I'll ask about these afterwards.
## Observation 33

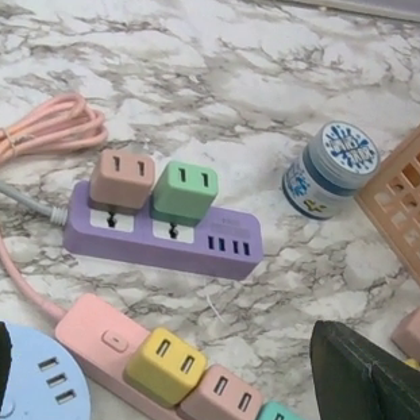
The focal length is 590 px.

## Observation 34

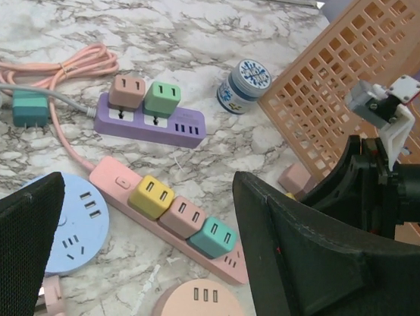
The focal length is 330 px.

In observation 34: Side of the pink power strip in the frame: left.
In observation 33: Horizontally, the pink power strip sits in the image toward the left.
